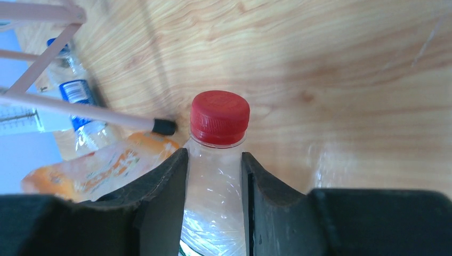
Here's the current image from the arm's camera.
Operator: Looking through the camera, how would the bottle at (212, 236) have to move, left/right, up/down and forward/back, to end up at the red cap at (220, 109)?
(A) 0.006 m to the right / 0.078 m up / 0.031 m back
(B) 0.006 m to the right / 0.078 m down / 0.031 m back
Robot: A
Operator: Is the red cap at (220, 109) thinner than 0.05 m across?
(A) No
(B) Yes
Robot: B
